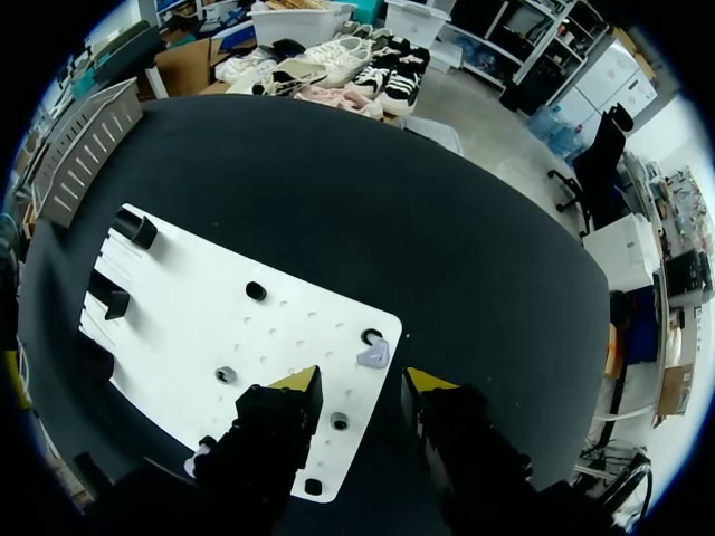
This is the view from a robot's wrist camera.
Operator: What is the distance between the camera and pixel (x=453, y=245), in centimetres? Round it.
Robot: ~19 cm
Operator: What is the distance between the camera and pixel (x=543, y=369), in centimetres? Round it.
Robot: ~18 cm
Operator: What is the distance between the camera and pixel (x=360, y=448), in centimetres? Round it.
Robot: ~14 cm
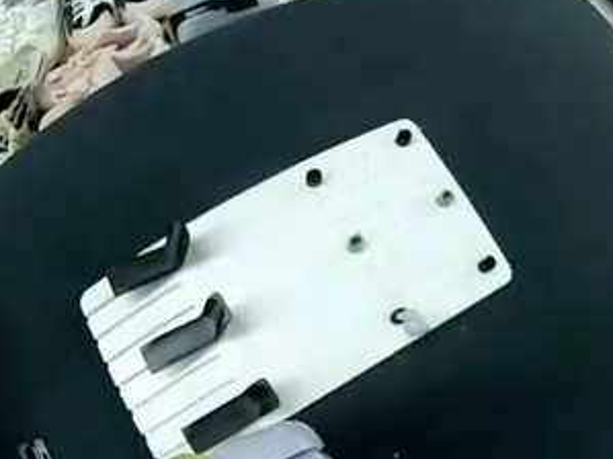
Operator: What is the distance between the camera and pixel (x=218, y=193), in centimetres? Round it.
Robot: ~34 cm
Operator: What is the distance between the camera and pixel (x=300, y=80), in centimetres? Round it.
Robot: ~38 cm
Operator: What is the distance between the camera and pixel (x=263, y=449), in centimetres? Round it.
Robot: ~13 cm
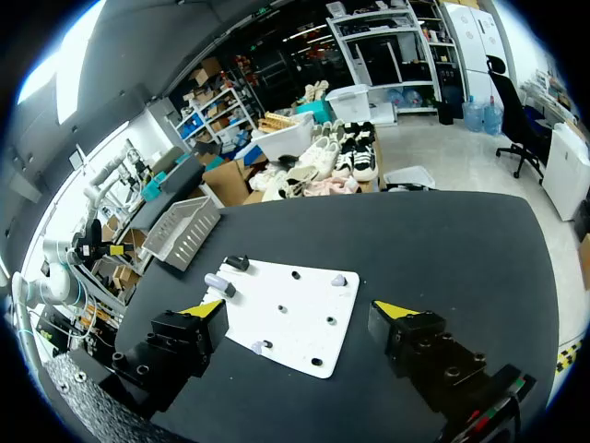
Operator: What is the distance between the camera and pixel (x=433, y=244), in centimetres? Round it.
Robot: ~25 cm
Operator: What is the distance between the camera and pixel (x=263, y=184), in centimetres? Round it.
Robot: ~108 cm
Operator: What is the distance between the camera and pixel (x=204, y=84), in centimetres? Round it.
Robot: ~268 cm
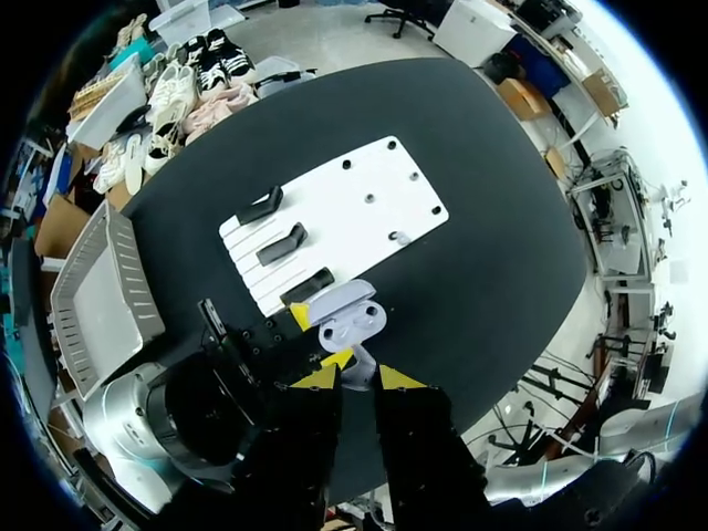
Operator: What is the distance between the camera and pixel (x=458, y=399), in centimetres? Round it.
Robot: ~33 cm
Operator: What is the distance between the camera and pixel (x=260, y=113), in centimetres? Round it.
Robot: ~30 cm
Operator: What is the distance between the camera and pixel (x=443, y=247), in centimetres? Round it.
Robot: ~33 cm
